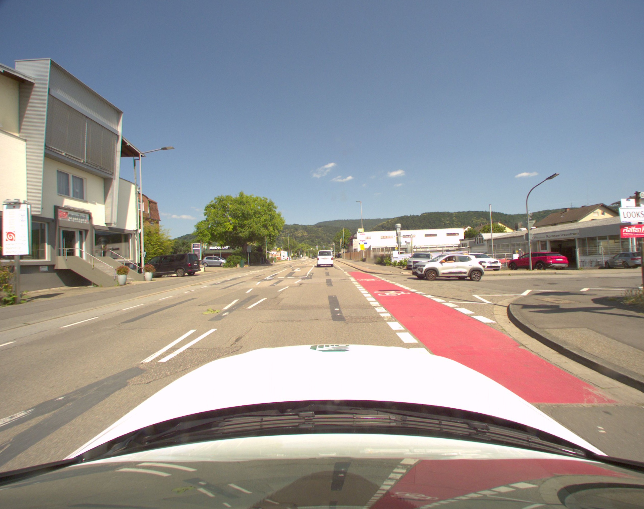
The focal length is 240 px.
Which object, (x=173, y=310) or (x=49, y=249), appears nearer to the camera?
(x=173, y=310)

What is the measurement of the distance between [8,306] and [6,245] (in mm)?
2421

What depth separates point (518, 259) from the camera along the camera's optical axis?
20.9 metres

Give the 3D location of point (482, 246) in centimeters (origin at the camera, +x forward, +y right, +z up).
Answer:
(4525, 2938, 116)

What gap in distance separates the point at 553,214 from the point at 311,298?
97223 millimetres

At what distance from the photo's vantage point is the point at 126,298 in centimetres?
1097

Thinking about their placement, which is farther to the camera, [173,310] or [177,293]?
[177,293]

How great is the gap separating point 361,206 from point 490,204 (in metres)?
17.8

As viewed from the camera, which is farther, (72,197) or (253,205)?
(253,205)

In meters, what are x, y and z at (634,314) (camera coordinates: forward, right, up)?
(4.48, 5.73, -1.13)

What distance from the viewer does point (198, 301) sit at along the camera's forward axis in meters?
8.77

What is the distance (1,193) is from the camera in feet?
40.7

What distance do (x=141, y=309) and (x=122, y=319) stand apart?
63.1 inches

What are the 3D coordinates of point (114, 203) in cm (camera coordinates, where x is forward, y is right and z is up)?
(1846, -1624, 374)

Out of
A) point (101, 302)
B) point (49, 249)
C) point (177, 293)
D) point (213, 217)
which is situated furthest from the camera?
point (213, 217)

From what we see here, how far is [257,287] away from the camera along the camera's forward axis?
39.3 ft

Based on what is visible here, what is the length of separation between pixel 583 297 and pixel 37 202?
2430 centimetres

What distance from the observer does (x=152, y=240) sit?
2294 centimetres

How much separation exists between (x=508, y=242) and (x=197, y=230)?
4935 cm

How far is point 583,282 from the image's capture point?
10657 mm

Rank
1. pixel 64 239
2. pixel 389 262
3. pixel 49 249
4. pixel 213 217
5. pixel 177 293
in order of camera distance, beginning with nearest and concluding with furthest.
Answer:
1. pixel 177 293
2. pixel 49 249
3. pixel 64 239
4. pixel 389 262
5. pixel 213 217

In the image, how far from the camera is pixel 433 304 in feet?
21.9

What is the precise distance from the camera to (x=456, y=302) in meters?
6.83
